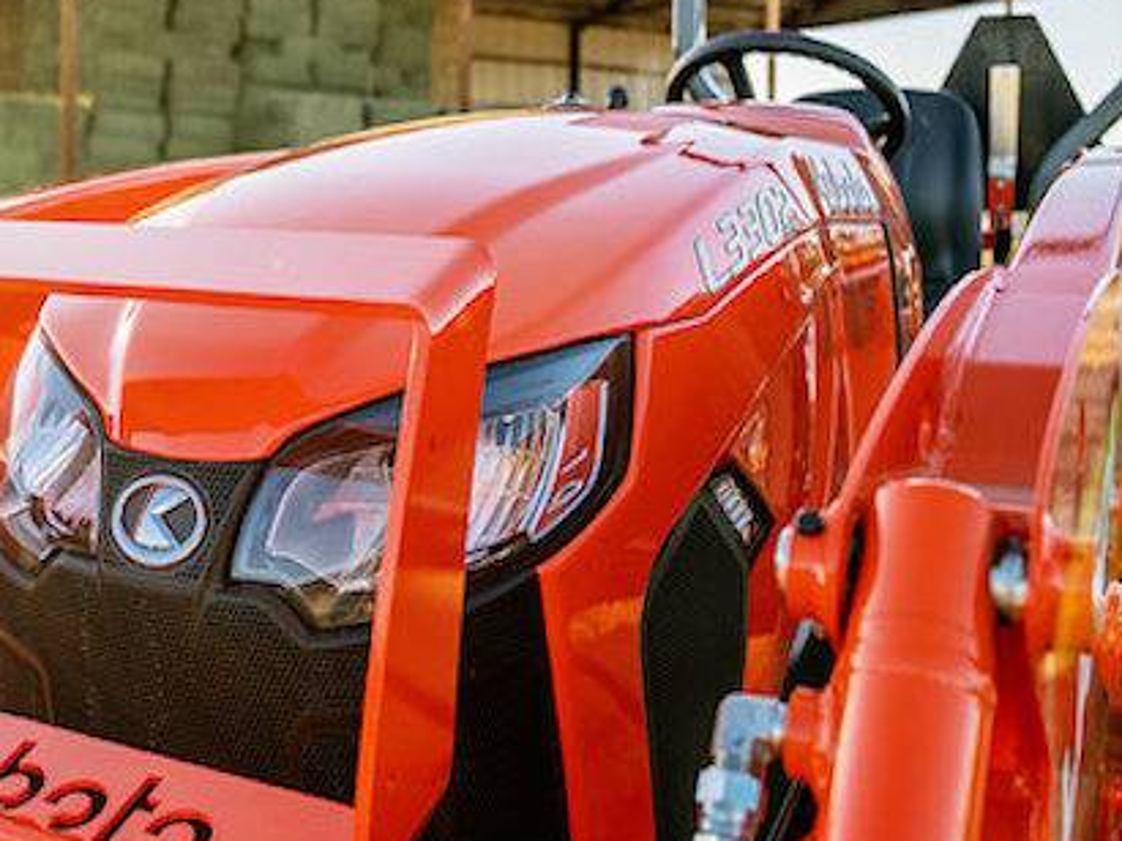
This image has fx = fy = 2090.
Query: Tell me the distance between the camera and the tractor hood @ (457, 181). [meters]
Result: Around 2.11m.
